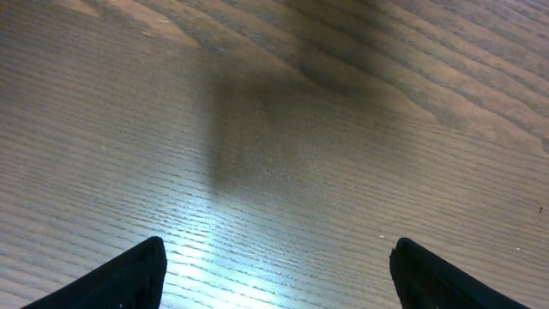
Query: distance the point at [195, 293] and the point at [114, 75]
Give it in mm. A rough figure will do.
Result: Roughly 146mm
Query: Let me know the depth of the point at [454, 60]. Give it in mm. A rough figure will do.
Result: Roughly 184mm
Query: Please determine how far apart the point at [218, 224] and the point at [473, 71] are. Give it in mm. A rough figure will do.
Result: Roughly 198mm
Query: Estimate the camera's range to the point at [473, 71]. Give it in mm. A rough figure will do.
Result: Roughly 186mm
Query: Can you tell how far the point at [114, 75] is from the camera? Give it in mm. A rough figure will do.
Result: Roughly 168mm
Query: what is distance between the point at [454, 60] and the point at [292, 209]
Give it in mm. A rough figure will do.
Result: Roughly 146mm
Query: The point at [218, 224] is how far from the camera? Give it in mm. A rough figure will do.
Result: Roughly 178mm
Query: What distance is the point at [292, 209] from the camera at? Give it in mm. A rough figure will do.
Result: Roughly 181mm
